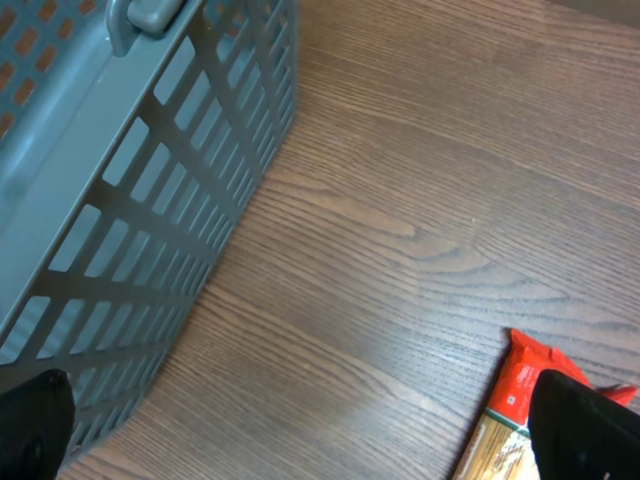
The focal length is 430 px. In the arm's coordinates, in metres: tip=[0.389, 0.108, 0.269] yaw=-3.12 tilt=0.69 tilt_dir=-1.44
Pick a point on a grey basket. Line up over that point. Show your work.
Grey basket: at (78, 132)
Spot straight below the gripper: (325, 356)
Gap right in the image ≈ -0.071 m
Gap up in the image ≈ 0.077 m
Image right, in the arm's axes = (cos(yaw), sin(yaw)) = (cos(-3.12), sin(-3.12)) = (-1.000, -0.022)
Image up, in the arm's axes = (-sin(yaw), cos(yaw)) = (0.022, -1.000)
Move = gap right × image right + gap up × image up = -0.071 × (-1.000, -0.022) + 0.077 × (0.022, -1.000) = (0.073, -0.075) m
Goal = tip + move = (0.389, 0.108) + (0.073, -0.075) = (0.462, 0.033) m
Distance to move = √(0.073² + (-0.075)²) = 0.105 m
Already lined up (within 0.02 m)? 0.105 ≥ 0.02, so no
